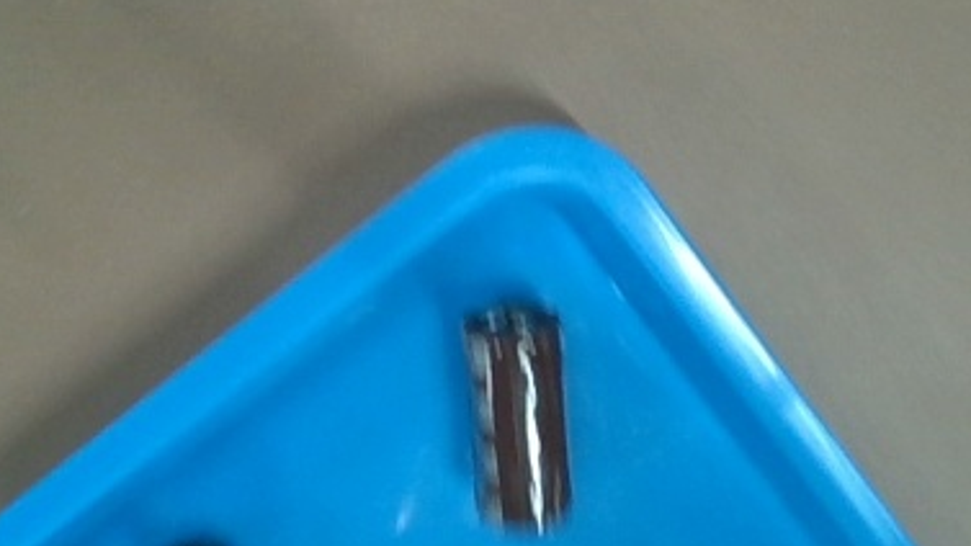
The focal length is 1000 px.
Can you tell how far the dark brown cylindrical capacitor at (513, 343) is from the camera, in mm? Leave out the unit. 279
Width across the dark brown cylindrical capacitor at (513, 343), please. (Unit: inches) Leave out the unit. 1
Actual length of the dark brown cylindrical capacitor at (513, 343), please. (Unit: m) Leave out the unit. 0.07
